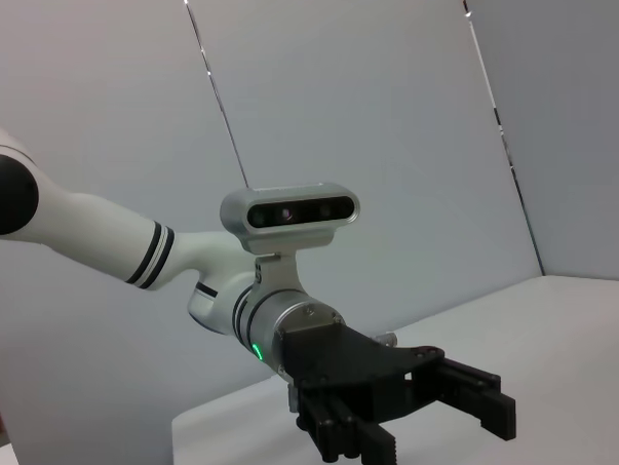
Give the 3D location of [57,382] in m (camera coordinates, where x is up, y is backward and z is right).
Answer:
(-0.202, -0.847, -0.339)

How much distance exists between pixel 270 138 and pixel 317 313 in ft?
1.625

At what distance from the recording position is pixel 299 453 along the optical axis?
1.949ft

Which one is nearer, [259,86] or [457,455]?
[457,455]

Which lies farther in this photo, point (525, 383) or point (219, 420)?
point (219, 420)

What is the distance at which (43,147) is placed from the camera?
83.1cm

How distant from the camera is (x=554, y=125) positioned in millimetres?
840

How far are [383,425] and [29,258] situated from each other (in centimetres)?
52.5

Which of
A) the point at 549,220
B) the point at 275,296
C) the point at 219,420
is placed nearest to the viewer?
the point at 275,296

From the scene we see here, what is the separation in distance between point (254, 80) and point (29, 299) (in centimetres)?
42.6

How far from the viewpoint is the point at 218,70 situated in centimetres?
87.3

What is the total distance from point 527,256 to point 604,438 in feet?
1.839

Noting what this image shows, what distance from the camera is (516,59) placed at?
34.18 inches

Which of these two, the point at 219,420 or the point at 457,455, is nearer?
the point at 457,455

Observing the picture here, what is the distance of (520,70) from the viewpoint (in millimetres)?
867

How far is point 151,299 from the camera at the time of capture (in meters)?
0.867

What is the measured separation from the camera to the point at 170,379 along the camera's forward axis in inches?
34.52

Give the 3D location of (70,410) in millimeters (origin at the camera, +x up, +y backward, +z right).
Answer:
(-241, -851, -325)

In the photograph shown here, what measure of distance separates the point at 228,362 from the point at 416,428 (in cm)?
38.9

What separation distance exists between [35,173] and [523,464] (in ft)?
1.402

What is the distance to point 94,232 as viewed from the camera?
51.4 cm

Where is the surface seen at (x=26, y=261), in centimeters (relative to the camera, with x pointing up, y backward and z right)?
(-3.8, -83.3, -37.6)

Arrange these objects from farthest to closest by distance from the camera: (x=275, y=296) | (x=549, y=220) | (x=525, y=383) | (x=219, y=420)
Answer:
(x=549, y=220), (x=219, y=420), (x=525, y=383), (x=275, y=296)
